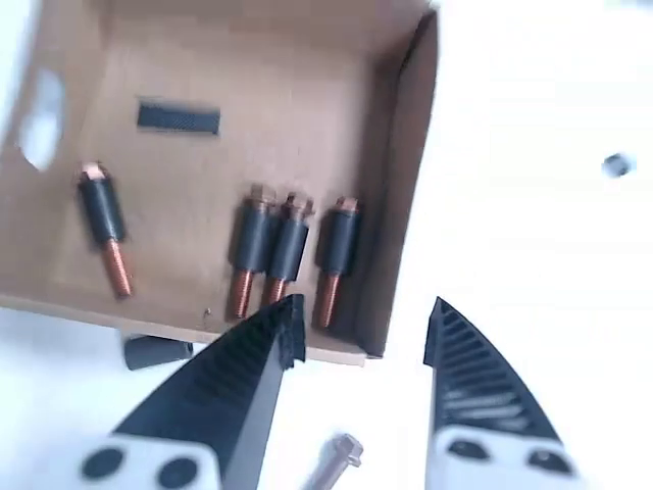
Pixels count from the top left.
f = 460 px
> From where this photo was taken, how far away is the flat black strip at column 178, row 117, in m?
about 0.272 m
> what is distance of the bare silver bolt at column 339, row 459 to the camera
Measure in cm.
about 25.2 cm
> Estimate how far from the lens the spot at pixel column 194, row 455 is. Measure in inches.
about 2.9 in
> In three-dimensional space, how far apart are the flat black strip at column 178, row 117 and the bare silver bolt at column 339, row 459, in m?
about 0.216 m
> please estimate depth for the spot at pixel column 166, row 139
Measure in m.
about 0.273 m
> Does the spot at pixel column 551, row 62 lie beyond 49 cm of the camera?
no
